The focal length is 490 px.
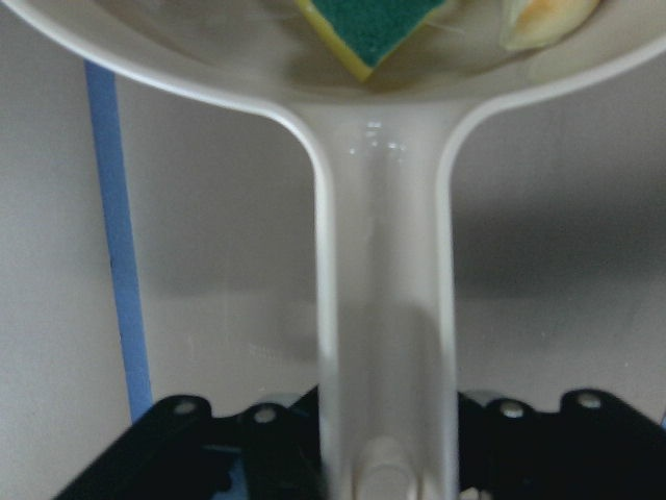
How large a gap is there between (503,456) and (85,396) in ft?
0.579

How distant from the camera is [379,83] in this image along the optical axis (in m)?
0.164

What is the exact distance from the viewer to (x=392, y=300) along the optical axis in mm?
133

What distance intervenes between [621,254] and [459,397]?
0.119 meters

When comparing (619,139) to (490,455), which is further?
(619,139)

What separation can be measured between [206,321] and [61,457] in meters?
0.094

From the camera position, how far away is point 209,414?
10.7 centimetres

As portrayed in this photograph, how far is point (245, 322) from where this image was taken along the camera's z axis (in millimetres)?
200

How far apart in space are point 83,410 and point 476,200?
18.6 centimetres

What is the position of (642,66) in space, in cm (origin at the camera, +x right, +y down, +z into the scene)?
(11.0, -6.7, 17.8)

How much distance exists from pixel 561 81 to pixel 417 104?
0.146 feet

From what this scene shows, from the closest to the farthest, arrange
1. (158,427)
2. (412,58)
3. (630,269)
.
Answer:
(158,427), (412,58), (630,269)

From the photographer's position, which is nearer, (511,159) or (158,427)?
(158,427)

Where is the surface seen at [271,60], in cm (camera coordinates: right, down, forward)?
(-2.4, -6.5, 16.9)

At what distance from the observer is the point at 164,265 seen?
192 mm

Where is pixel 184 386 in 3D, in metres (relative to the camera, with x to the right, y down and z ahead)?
(-0.067, 0.059, 0.207)

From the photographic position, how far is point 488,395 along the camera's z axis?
12.1 cm

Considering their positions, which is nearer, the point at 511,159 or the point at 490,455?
the point at 490,455

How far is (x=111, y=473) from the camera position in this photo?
3.38 inches

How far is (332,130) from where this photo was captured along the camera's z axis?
13.4 centimetres

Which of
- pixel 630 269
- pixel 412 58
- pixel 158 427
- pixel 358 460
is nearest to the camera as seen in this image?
pixel 158 427

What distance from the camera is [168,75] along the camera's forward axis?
0.136m

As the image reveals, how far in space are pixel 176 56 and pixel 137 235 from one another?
0.229 ft
